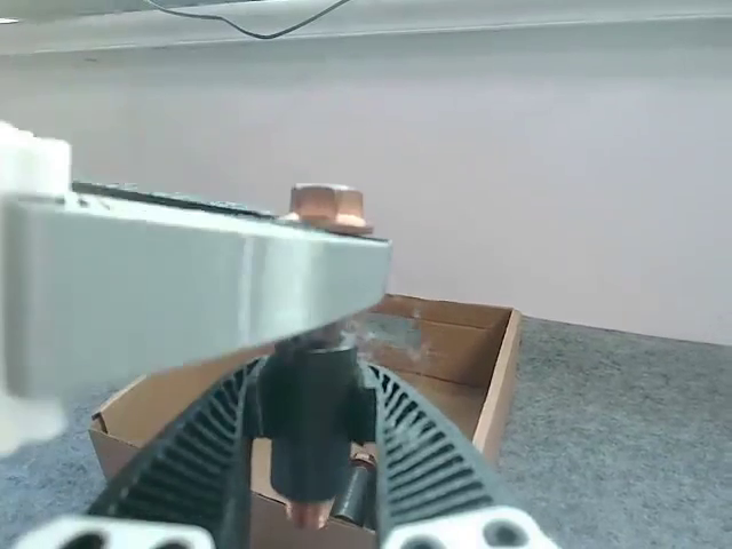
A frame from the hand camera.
What depth does the camera see the black sleeve at pixel <308, 412> at in centimetres? Digits only.
10.8
Estimate depth: the point at <245, 177>. Report lengths in centimetres. Digits only.
52.4
distance camera the point at <637, 431>
Report lengths in centimetres. Digits only.
32.2
